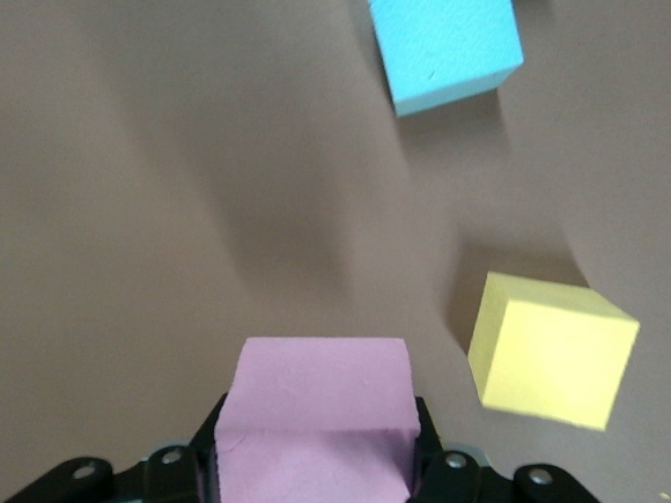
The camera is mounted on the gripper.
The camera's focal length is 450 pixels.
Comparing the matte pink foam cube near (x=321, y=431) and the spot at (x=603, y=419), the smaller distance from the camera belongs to the matte pink foam cube near (x=321, y=431).
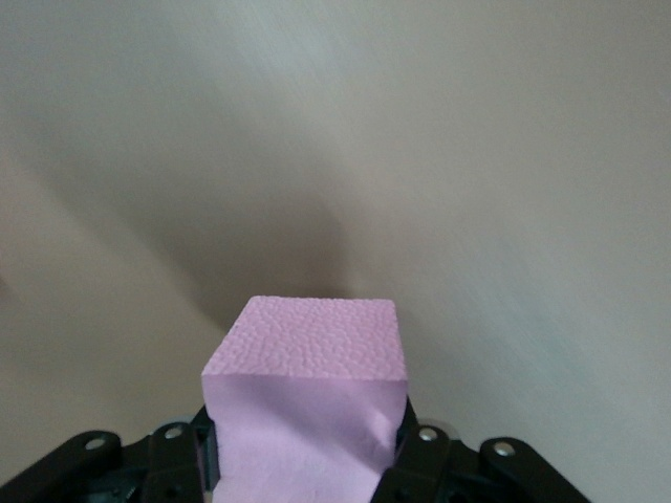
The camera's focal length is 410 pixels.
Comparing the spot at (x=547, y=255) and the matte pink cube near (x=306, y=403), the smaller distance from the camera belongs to the matte pink cube near (x=306, y=403).
